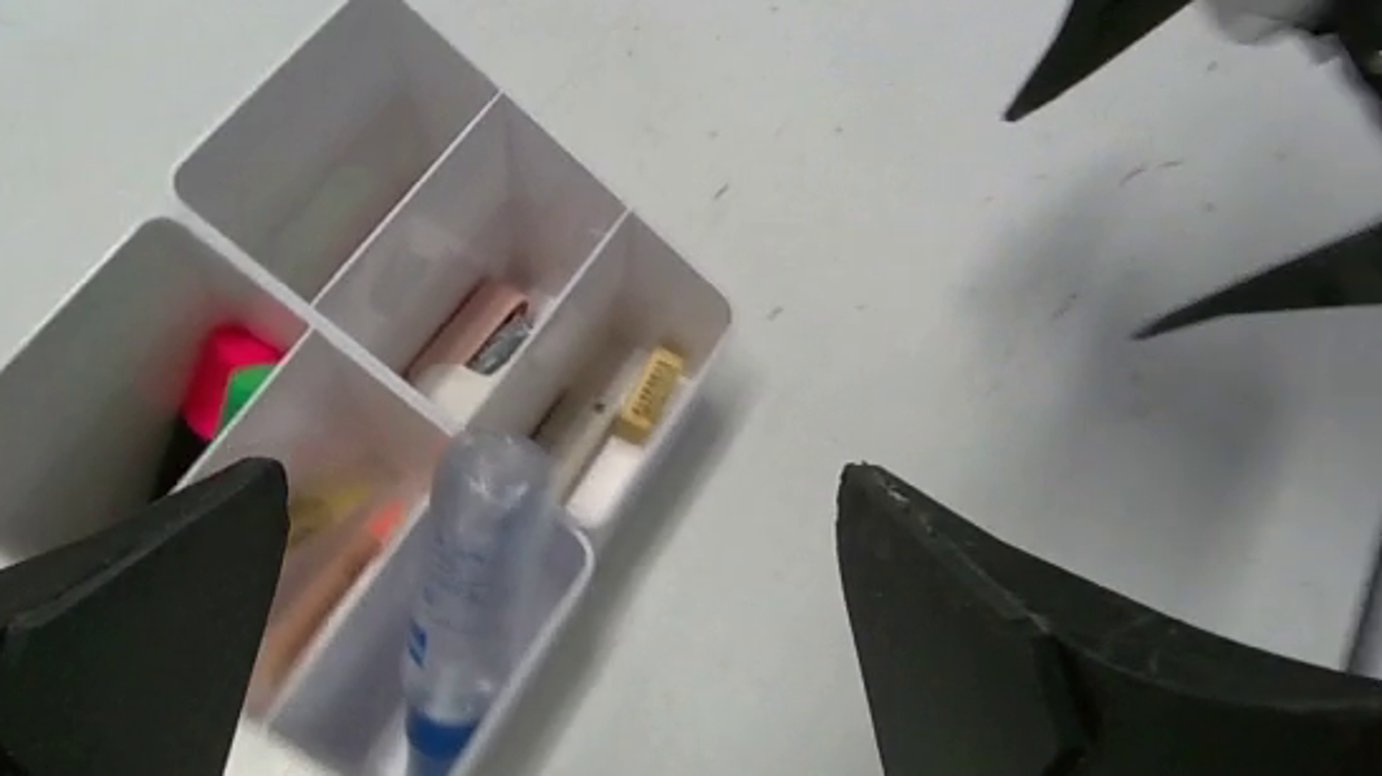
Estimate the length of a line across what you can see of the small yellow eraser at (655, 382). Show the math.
True size ≈ 3.7 cm
Edge pixels: (627, 439), (671, 351)
Size in pixels = √((671 − 627)² + (439 − 351)²) = 98 px
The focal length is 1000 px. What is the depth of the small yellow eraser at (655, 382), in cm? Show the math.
Depth = focal length × true size ÷ size in pixels = 1000 × 3.7 ÷ 98 = 37.8 cm
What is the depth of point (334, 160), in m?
0.330
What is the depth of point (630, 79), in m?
0.456
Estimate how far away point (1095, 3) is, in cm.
28.8
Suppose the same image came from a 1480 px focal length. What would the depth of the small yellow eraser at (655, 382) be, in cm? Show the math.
Depth = focal length × true size ÷ size in pixels = 1480 × 3.7 ÷ 98 = 55.9 cm
